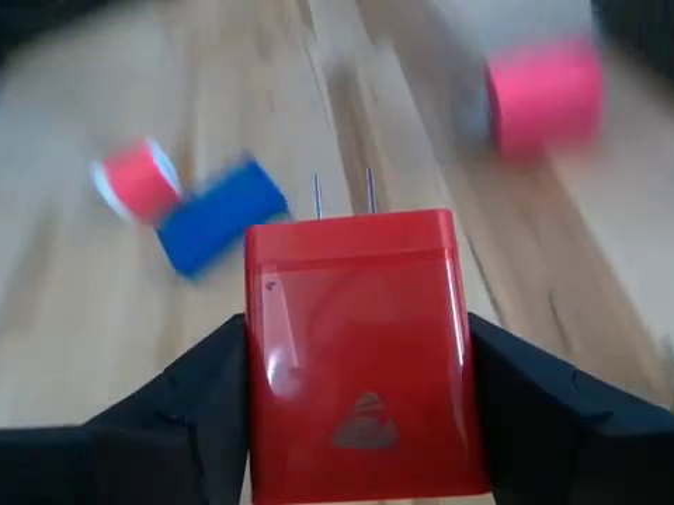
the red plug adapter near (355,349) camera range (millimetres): 89
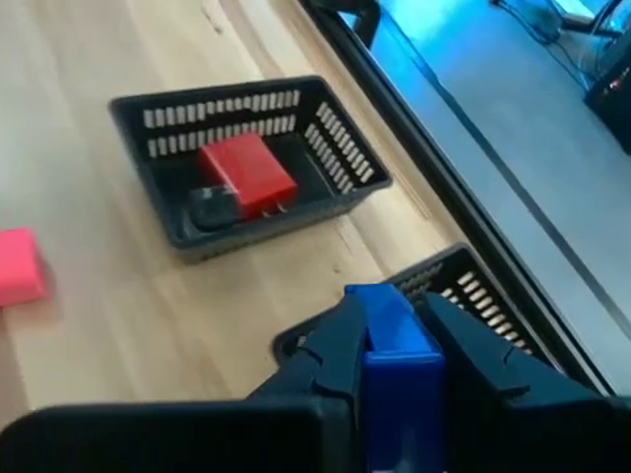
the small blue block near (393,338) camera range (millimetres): 83
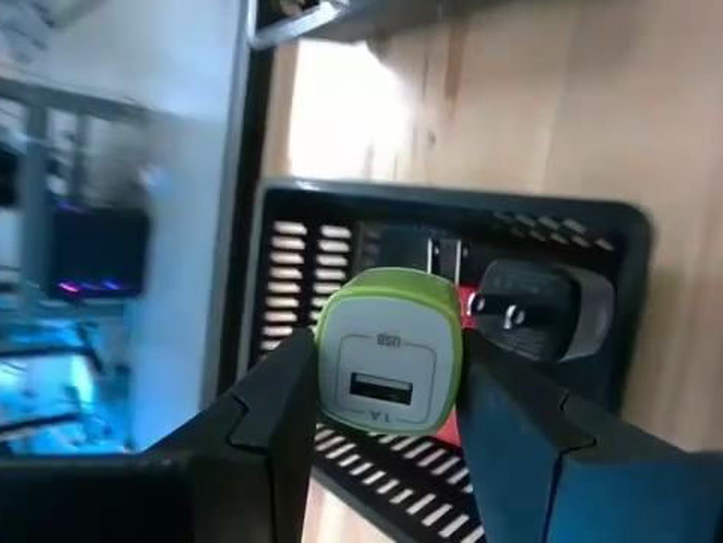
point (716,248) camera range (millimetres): 139
